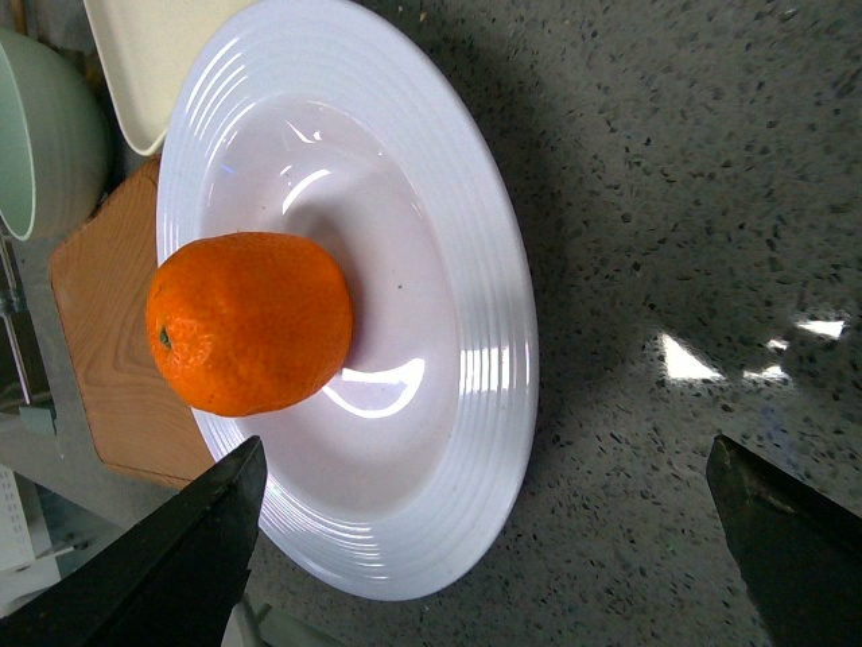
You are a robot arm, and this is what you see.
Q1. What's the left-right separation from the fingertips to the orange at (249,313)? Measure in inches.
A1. 2.7in left

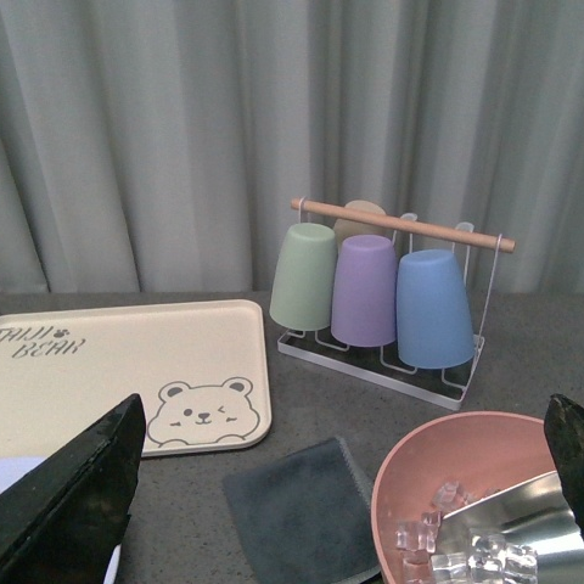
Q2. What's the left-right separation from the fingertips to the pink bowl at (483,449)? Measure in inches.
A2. 5.6in right

